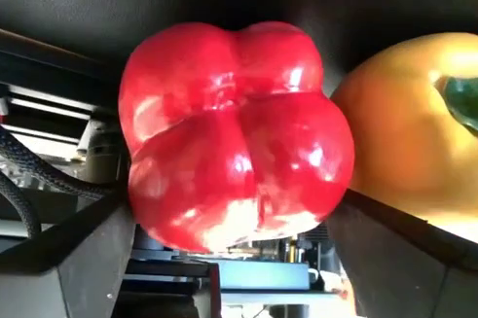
If the yellow pepper located at (421, 100) switched sides relative to the gripper, would it end up on the camera's left?
Options: no | yes
Answer:
yes
Tapping the yellow pepper located at (421, 100) on its left side as the camera sees it: will that move the yellow pepper located at (421, 100) away from the bright red bell pepper located at (237, 133)?
Options: yes | no
Answer:
yes
